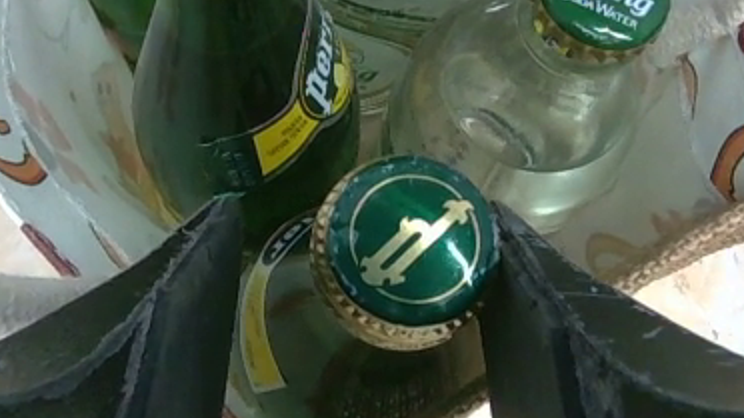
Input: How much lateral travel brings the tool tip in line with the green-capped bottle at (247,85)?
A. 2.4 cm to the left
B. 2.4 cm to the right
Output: A
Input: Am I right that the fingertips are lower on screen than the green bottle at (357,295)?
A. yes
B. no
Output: B
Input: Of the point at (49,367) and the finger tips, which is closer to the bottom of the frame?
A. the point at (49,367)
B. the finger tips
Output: A
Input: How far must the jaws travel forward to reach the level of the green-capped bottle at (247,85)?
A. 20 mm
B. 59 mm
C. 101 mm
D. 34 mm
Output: D
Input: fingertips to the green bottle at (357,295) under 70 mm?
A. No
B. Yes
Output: B
